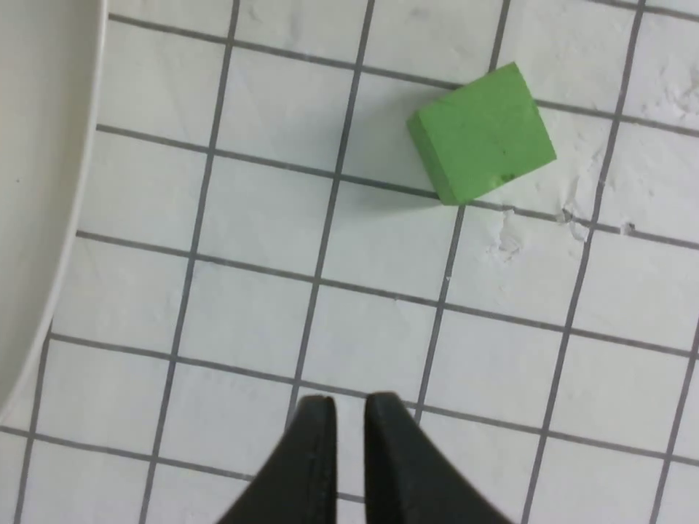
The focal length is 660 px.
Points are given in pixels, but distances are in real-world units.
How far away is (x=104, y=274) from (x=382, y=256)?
0.106 metres

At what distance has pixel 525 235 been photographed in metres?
0.251

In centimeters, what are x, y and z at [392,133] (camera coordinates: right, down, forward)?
(1.6, -4.8, 24.9)

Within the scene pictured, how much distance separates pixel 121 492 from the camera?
0.252 meters

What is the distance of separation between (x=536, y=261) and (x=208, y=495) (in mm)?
154

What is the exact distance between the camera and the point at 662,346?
25.4 cm

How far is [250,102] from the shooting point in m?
0.247

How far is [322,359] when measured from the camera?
25.2cm

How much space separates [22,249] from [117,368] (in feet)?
0.185

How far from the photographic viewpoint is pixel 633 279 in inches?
9.96

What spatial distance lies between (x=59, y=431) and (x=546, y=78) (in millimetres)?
227

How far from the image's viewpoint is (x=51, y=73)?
239 mm

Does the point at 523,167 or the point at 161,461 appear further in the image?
the point at 161,461

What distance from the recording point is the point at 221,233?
0.249 m

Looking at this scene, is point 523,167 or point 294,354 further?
point 294,354

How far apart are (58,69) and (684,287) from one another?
0.245 m

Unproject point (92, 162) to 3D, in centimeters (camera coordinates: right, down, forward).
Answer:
(-9.7, -3.8, 24.6)

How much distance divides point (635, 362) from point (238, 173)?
166 mm

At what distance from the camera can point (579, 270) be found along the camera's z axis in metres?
0.252

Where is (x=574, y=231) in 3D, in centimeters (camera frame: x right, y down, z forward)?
(8.4, -1.1, 25.2)

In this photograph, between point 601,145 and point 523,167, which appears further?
point 601,145
